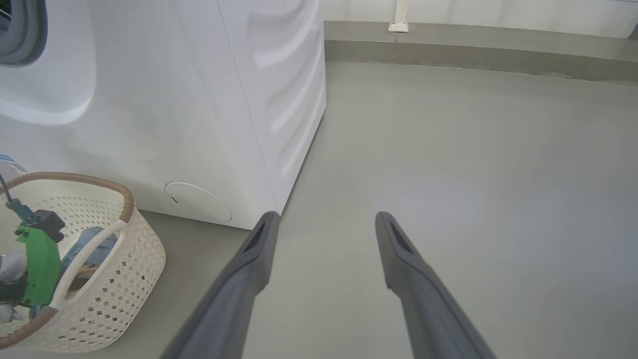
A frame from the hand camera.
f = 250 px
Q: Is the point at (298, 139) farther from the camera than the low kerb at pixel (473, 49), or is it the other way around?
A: Depth comparison of the point at (298, 139) and the low kerb at pixel (473, 49): the farther is the low kerb at pixel (473, 49).
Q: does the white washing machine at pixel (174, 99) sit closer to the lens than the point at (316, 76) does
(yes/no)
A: yes
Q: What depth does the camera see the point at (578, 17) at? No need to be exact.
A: The distance between the lens and the point at (578, 17) is 32 inches.
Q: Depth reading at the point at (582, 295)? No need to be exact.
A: From where the picture was taken, the point at (582, 295) is about 13 inches away.
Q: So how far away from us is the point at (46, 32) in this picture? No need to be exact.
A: From the viewpoint of this photo, the point at (46, 32) is 9 inches away.
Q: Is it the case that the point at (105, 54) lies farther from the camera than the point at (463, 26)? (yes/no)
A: no
